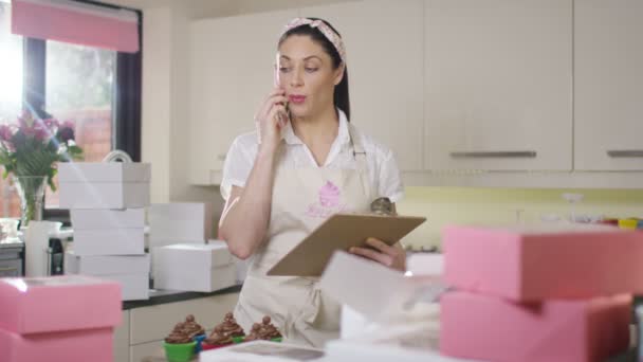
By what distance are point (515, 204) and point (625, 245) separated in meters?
2.51

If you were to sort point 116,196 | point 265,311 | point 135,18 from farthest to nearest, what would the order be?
point 135,18, point 116,196, point 265,311

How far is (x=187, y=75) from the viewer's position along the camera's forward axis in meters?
3.88

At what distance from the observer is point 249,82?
370cm

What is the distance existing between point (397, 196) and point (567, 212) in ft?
4.28

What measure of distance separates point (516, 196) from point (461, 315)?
8.45 feet

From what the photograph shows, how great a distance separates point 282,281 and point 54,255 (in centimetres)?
125

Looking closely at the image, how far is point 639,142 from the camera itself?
112 inches

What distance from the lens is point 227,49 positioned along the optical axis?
3.76 m

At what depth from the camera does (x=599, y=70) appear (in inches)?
115

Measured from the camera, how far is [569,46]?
299 centimetres

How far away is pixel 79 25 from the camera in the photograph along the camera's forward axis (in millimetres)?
3516

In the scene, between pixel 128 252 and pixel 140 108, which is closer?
pixel 128 252

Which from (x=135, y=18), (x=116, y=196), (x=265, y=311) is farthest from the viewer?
(x=135, y=18)

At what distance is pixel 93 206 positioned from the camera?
2.80 meters

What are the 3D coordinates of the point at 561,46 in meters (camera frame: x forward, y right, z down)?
(3.00, 0.90, -0.51)

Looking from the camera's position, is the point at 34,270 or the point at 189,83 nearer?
the point at 34,270

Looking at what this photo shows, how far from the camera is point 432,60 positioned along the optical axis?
325 centimetres

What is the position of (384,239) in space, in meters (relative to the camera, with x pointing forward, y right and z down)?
(1.72, 0.14, 0.13)

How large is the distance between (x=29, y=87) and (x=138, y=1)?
0.67 metres

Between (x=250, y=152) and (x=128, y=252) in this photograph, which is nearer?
(x=250, y=152)

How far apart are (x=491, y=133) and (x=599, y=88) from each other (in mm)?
429

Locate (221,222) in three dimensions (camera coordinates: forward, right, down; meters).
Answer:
(2.21, -0.28, 0.12)
